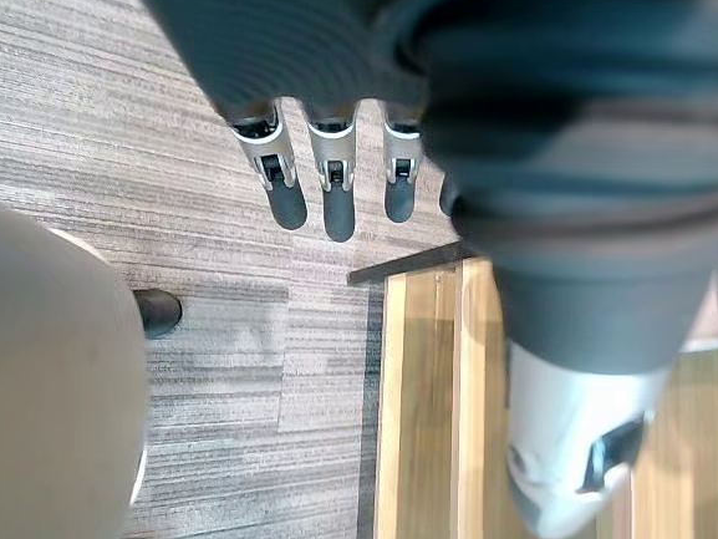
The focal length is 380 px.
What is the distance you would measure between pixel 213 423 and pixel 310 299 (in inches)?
8.66

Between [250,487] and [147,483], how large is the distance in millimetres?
132

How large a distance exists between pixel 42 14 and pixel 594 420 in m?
0.692

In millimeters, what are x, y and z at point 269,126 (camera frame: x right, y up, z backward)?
(-28, 45, -119)

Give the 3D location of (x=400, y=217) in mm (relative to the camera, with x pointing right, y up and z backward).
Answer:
(20, 25, -179)

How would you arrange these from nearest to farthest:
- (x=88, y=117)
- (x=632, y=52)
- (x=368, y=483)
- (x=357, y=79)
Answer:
(x=632, y=52)
(x=357, y=79)
(x=88, y=117)
(x=368, y=483)

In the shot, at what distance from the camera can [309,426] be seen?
1.864 feet

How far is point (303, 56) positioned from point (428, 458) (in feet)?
1.870

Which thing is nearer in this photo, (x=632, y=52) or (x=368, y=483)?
(x=632, y=52)

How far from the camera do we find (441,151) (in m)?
0.057

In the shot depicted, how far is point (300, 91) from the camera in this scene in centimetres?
8.0

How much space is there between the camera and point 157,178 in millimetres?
515

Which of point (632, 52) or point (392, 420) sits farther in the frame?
point (392, 420)

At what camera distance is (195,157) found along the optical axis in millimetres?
537

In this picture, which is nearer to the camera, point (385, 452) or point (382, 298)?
point (385, 452)

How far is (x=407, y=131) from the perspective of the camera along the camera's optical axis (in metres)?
0.125

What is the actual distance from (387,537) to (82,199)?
59.5 centimetres

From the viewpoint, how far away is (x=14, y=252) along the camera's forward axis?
149mm

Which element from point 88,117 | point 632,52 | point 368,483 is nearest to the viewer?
point 632,52

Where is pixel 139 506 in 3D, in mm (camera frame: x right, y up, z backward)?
(-276, -298, -468)

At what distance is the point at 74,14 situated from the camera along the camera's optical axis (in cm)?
49.3

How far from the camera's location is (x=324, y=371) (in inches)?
23.08

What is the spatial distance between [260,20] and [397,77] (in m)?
0.025
